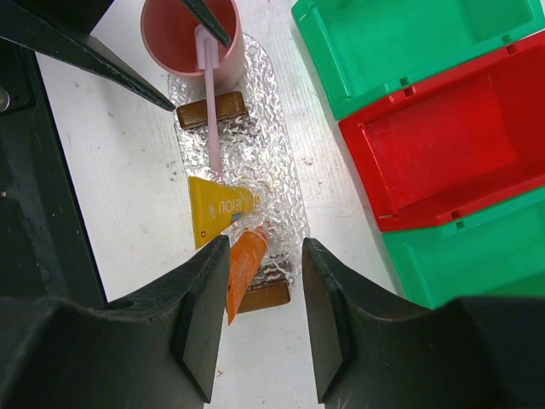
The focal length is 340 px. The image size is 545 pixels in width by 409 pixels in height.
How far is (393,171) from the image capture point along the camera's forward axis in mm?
360

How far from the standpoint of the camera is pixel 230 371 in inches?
15.32

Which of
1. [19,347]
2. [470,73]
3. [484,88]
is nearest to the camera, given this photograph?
[19,347]

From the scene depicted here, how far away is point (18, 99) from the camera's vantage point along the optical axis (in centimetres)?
37.2

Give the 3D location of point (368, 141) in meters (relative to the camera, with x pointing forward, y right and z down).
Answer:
(0.320, 0.093, -0.059)

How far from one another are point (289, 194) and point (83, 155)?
0.240 m

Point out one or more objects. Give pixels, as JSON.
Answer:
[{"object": "clear textured mat", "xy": [262, 81]}]

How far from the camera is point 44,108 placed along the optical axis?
37.9 centimetres

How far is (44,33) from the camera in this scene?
0.560ft

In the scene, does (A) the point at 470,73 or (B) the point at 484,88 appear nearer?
(A) the point at 470,73

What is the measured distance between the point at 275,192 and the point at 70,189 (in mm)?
237

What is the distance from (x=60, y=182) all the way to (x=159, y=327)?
1.308 feet

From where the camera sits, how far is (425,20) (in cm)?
34.9

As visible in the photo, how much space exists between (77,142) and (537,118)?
47.2 centimetres

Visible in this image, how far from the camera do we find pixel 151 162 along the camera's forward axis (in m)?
0.377

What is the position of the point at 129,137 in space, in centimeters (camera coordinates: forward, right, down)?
(37.6, -15.9, -7.4)

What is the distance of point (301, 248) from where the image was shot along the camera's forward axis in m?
0.371
